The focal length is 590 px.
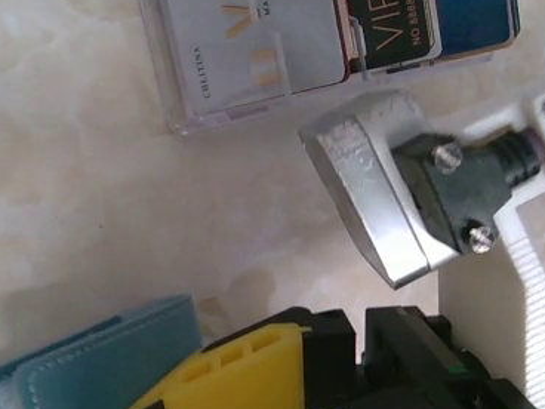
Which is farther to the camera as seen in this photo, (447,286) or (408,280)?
(447,286)

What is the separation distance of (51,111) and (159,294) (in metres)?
0.074

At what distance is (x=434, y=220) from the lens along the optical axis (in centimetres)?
12.5

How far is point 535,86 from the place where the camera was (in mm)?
120

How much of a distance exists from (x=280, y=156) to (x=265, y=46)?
2.34 inches

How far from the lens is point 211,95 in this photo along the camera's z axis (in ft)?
0.688

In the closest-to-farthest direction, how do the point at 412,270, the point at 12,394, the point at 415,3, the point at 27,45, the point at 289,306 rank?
the point at 412,270, the point at 12,394, the point at 27,45, the point at 415,3, the point at 289,306

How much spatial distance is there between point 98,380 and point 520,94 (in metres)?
0.135

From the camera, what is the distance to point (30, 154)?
181 mm

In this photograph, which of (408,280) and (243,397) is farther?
(243,397)

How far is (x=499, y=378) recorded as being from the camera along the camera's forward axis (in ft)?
0.476

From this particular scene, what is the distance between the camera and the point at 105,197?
19.8cm

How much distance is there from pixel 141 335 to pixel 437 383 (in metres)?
0.094

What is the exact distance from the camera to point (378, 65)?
21.8 centimetres

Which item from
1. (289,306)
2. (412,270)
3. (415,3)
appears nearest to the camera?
(412,270)

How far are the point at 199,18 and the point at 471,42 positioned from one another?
4.07 inches

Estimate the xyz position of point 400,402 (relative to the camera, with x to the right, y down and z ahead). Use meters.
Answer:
(0.028, 0.043, 0.127)

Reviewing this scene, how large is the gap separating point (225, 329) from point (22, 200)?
0.310ft

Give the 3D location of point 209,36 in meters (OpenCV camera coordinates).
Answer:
(-0.022, -0.058, 0.206)

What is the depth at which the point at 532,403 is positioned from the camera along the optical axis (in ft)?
0.445

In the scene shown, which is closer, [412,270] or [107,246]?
[412,270]

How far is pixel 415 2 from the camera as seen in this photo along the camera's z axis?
0.701ft

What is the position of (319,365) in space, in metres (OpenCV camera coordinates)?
(0.014, 0.048, 0.174)
